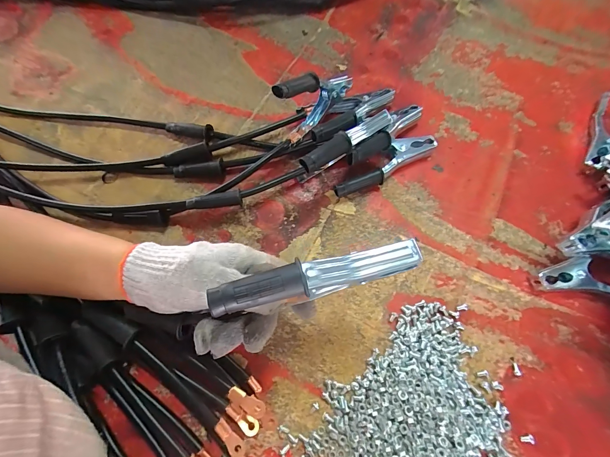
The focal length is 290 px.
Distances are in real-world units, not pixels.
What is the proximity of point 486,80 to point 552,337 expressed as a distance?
37.1 cm

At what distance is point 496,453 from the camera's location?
266 millimetres

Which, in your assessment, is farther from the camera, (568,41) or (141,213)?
(568,41)

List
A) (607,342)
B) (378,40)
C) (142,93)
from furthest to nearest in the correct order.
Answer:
1. (378,40)
2. (142,93)
3. (607,342)

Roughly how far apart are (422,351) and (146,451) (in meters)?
0.28

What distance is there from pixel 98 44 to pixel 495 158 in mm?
651

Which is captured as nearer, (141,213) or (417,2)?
(141,213)

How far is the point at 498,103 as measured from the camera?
0.42m

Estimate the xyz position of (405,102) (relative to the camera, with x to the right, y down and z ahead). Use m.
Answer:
(0.148, -0.185, 0.422)

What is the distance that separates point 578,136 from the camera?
0.40 meters

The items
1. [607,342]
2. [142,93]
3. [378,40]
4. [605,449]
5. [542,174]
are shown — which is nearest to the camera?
[605,449]

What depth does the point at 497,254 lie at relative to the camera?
340 mm

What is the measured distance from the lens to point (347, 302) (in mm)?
319

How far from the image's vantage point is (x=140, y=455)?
27.2 centimetres

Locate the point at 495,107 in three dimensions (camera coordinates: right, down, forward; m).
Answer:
(0.279, -0.178, 0.421)

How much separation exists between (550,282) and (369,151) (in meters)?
0.24

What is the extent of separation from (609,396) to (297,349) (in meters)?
0.32

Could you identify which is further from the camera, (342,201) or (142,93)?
(142,93)

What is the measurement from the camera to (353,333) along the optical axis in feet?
1.01

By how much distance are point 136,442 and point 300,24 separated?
0.61m

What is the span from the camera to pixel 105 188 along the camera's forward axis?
1.203 feet

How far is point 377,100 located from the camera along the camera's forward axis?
1.280ft

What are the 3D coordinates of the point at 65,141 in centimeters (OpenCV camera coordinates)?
(-33.1, -12.1, 39.5)
